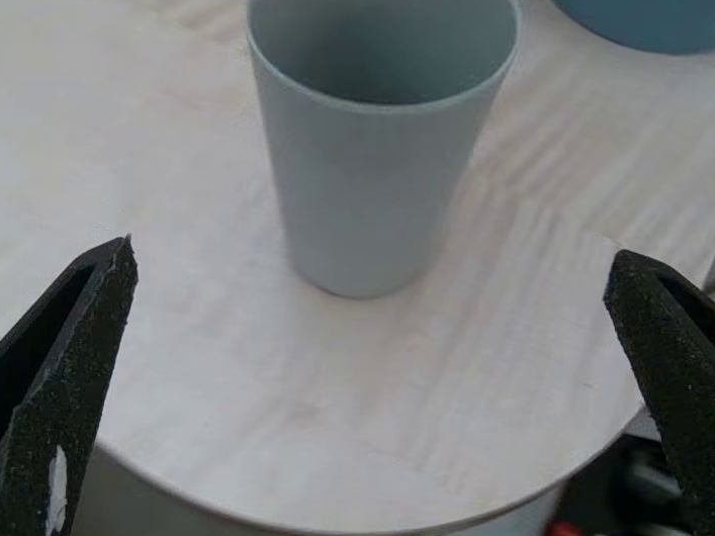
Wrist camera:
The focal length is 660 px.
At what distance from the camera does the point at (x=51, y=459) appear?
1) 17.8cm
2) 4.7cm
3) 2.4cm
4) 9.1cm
4) 9.1cm
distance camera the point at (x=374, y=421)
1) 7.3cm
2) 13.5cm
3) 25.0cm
3) 25.0cm
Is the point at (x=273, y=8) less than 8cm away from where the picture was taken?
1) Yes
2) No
2) No
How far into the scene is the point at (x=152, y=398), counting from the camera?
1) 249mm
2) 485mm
1) 249mm
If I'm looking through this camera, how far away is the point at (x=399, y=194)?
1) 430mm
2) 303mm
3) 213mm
3) 213mm
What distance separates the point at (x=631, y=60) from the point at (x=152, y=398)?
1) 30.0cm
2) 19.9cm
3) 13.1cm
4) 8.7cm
1) 30.0cm
